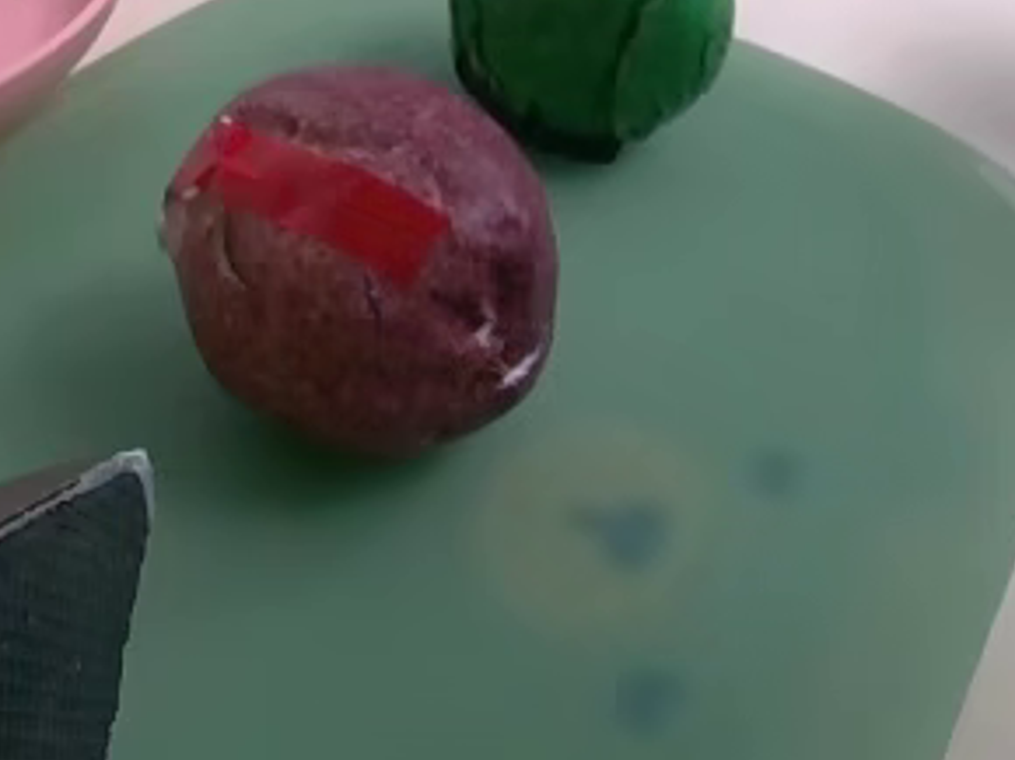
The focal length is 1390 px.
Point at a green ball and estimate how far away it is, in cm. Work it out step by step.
Position in the image: (593, 8)
Edge pixels: (453, 14), (733, 14)
Span in the image = 733 − 453 = 280 px
Physical span ≈ 5.4 cm
Depth = focal length × physical span / span in the image = 1390 × 5.4 / 280 = 26.8 cm
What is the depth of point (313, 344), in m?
0.19
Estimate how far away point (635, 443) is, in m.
0.23
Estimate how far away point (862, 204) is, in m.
0.29
